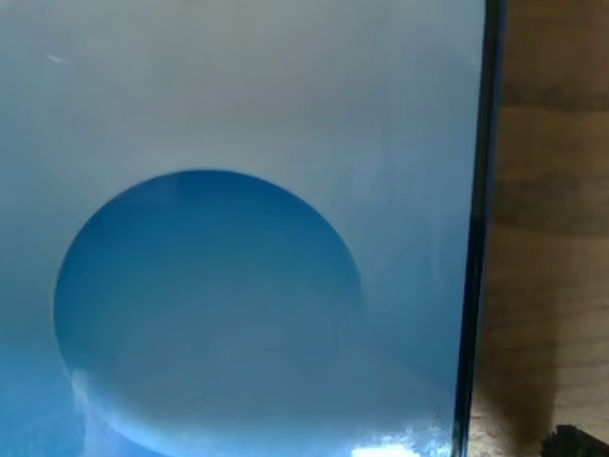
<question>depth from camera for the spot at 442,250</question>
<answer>81 mm.</answer>
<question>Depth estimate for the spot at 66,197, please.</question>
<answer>74 mm.</answer>
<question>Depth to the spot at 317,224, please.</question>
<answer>78 mm.</answer>
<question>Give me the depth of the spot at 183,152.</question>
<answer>73 mm.</answer>
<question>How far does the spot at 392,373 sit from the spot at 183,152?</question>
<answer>44 mm.</answer>
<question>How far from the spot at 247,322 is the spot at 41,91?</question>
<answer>40 mm.</answer>
